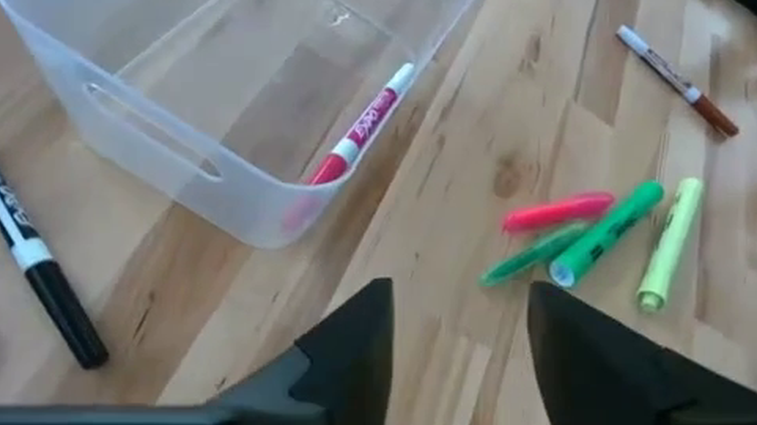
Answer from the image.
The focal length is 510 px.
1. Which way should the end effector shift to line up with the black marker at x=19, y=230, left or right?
left
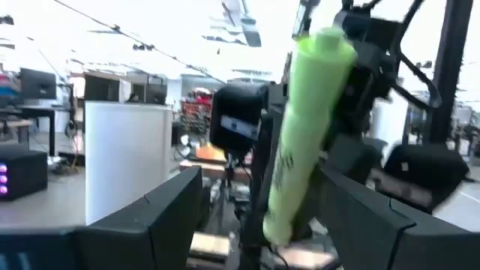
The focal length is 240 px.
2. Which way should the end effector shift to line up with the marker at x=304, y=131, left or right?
right
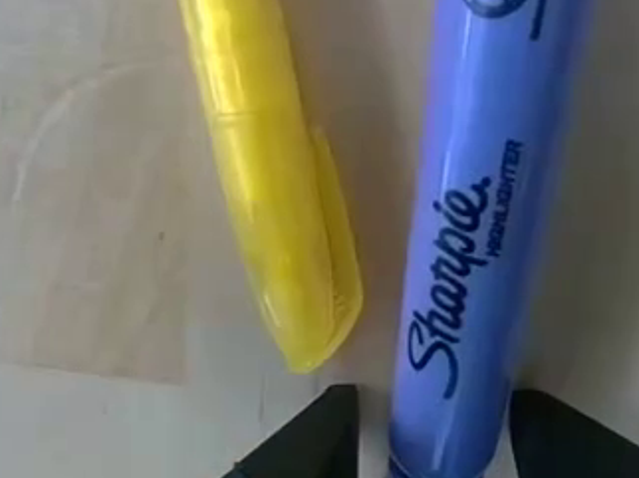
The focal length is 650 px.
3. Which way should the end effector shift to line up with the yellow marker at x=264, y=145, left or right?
left
